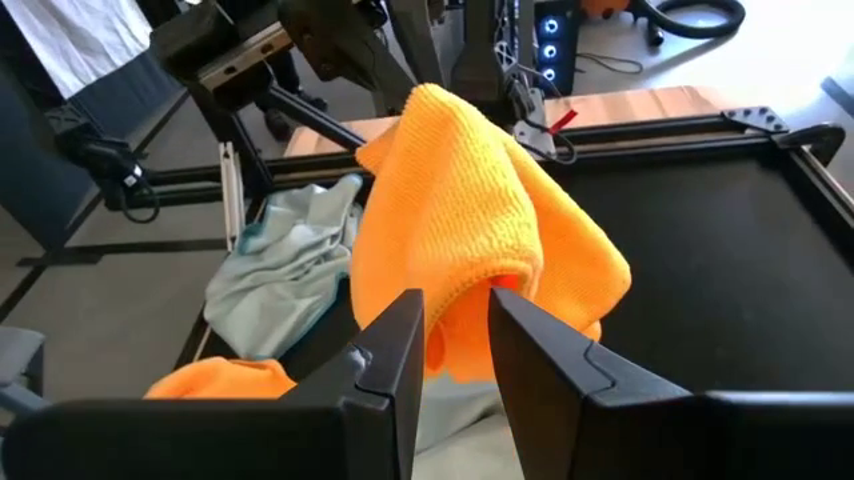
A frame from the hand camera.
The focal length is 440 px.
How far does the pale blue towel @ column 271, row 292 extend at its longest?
10.8 inches.
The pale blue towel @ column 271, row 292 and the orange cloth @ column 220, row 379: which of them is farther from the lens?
I'd go with the pale blue towel.
